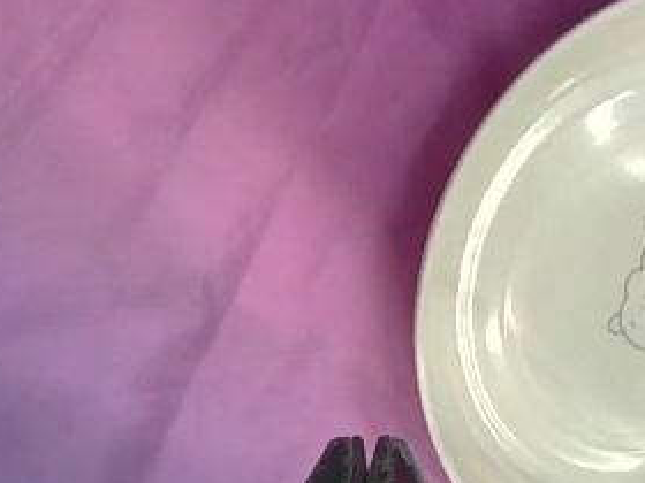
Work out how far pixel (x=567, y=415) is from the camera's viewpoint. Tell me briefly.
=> About 11.7 in.
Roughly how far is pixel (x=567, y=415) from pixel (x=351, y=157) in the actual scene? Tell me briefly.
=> Around 4.5 in, point to point.
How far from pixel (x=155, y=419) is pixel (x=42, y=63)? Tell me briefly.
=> Around 4.1 in, point to point.
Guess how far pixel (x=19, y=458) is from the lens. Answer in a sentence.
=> I'd estimate 10.3 in.
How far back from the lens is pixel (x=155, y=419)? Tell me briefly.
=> Looks like 10.5 in.
